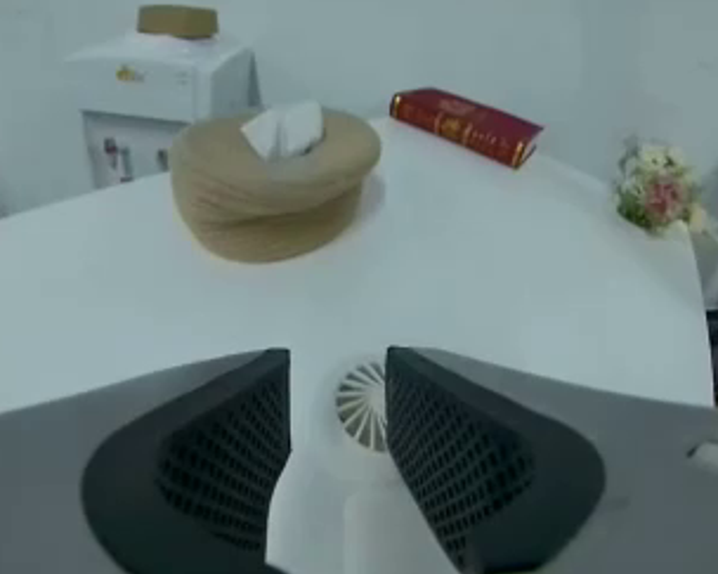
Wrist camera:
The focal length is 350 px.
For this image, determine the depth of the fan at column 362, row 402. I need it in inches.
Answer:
Along the camera's viewing axis, the fan at column 362, row 402 is 10 in out.
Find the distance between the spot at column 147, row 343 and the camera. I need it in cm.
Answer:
The spot at column 147, row 343 appears at a camera distance of 25 cm.
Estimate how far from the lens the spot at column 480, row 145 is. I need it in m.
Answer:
The range from the camera to the spot at column 480, row 145 is 0.59 m.
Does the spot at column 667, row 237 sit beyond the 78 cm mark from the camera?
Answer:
nope
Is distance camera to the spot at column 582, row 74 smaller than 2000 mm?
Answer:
yep
